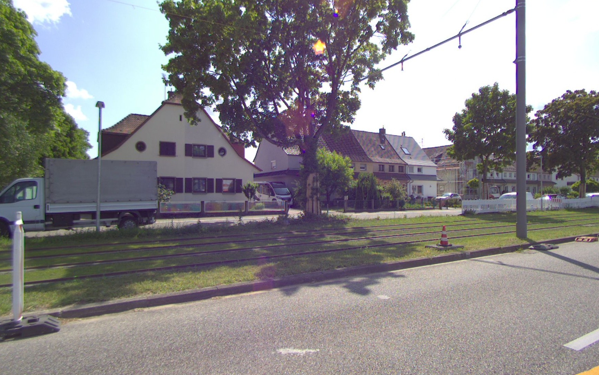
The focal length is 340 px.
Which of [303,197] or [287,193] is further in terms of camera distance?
[287,193]

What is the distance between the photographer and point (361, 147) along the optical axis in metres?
46.3

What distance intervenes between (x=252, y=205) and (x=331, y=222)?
1483cm

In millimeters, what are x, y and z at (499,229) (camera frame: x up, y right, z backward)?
(-1610, 7904, -13463)

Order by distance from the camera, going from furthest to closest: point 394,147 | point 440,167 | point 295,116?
point 440,167
point 394,147
point 295,116

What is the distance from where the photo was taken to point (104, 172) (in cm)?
1286

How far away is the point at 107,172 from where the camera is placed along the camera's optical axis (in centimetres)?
1290

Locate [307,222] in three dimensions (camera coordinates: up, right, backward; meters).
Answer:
(-1.57, 0.35, -15.73)

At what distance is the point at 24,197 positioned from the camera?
1159 cm

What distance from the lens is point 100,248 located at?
29.2ft

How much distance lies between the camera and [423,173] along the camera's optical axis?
49793mm

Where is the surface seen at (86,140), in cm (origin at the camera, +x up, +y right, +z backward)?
(576, -2736, -4283)

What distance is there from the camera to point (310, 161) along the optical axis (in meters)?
18.3

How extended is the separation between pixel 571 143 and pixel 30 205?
43.9 m

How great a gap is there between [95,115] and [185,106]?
200 inches

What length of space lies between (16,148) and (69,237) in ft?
36.9

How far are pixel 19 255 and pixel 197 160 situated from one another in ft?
68.6

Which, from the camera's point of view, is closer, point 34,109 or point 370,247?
point 370,247

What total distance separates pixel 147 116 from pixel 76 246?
62.4ft

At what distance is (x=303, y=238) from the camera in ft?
36.7

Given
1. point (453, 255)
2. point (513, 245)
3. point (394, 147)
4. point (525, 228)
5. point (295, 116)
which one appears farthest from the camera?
point (394, 147)

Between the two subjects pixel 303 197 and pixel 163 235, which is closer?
pixel 163 235

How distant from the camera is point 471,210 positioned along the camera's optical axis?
79.0 ft
